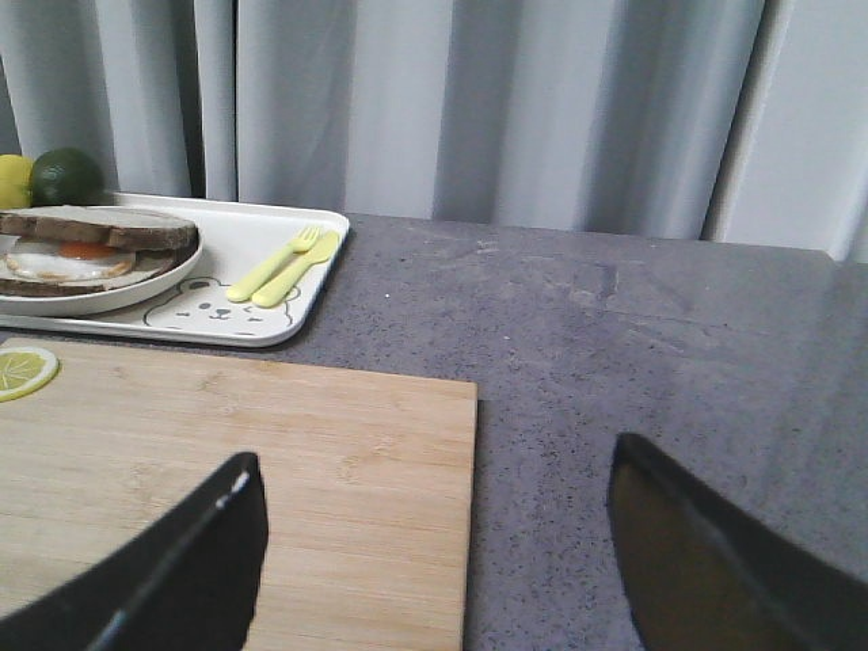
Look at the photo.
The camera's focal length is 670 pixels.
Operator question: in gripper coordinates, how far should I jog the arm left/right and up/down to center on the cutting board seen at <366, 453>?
41 mm left; 141 mm down
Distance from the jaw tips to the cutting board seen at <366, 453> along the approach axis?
Approx. 232 mm
